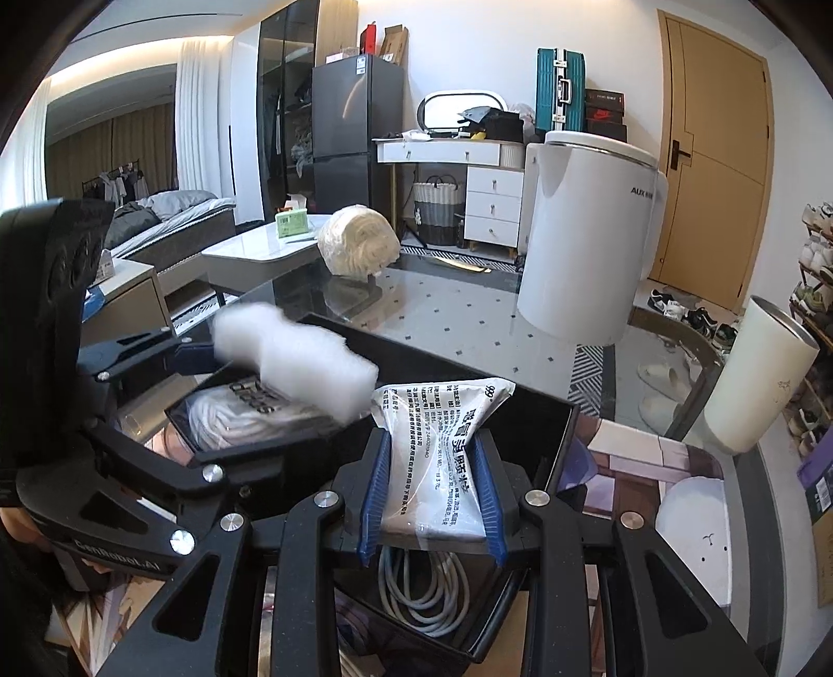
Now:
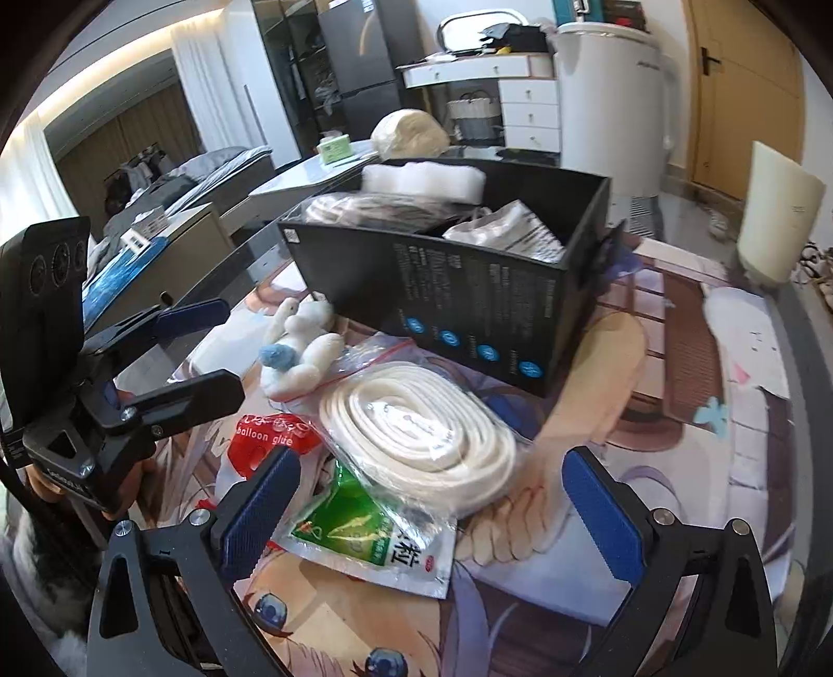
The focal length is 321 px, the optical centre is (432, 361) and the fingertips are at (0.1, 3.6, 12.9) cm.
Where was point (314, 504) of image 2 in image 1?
out of view
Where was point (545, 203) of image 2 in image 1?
[502, 435]
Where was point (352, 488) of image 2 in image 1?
out of view
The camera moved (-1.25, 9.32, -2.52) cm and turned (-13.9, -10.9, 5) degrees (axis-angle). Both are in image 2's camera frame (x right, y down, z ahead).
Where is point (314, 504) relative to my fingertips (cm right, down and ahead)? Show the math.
In image 1: out of view, so can't triangulate
Estimated depth ≈ 11.3 cm
Right of the camera ≈ -4.7 cm
Down from the camera ≈ 5.8 cm
From the fingertips = (right, down, depth) − fingertips = (-4.7, 5.8, 11.3) − (0.1, 3.6, 12.9) = (-4.8, 2.2, -1.6) cm
Between the fingers? maybe
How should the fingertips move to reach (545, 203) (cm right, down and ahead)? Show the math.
In image 1: (502, 435)
Lens distortion: too large to triangulate
Estimated depth ≈ 18.4 cm
Right of the camera ≈ 7.5 cm
Down from the camera ≈ -10.4 cm
From the fingertips = (right, down, depth) − fingertips = (7.5, -10.4, 18.4) − (0.1, 3.6, 12.9) = (7.4, -14.0, 5.5) cm
Between the fingers? no
